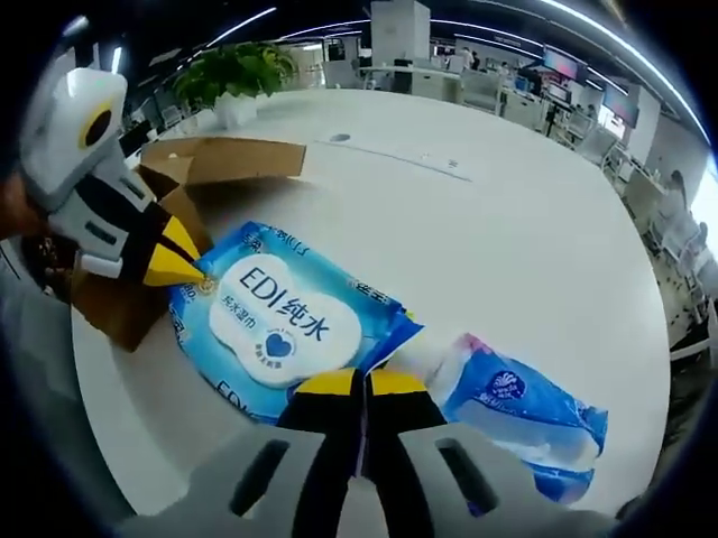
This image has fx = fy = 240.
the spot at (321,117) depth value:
20.7 in.
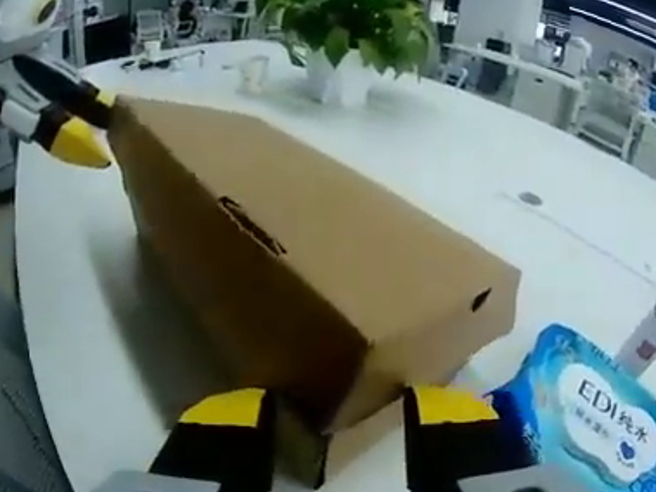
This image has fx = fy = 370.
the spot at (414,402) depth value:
3.9 in.
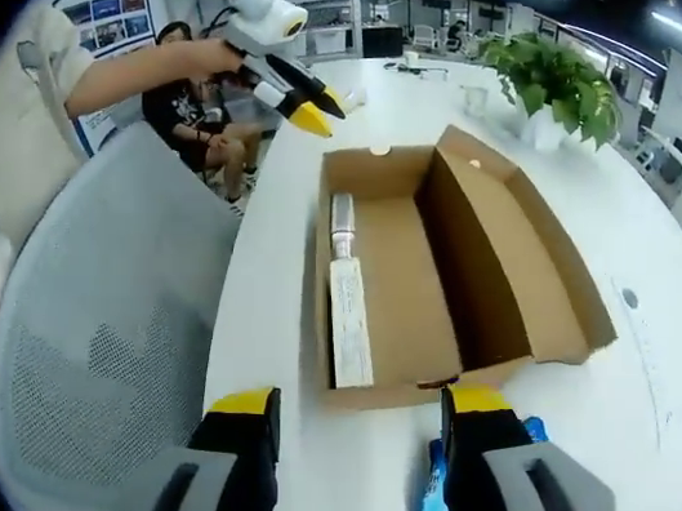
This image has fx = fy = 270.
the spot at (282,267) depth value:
13.3 in.
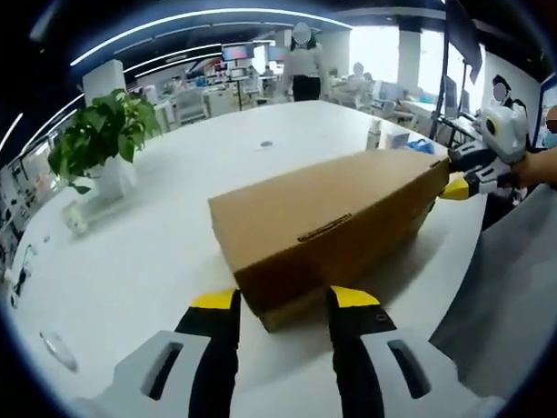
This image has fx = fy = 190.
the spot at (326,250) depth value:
4.4 in.
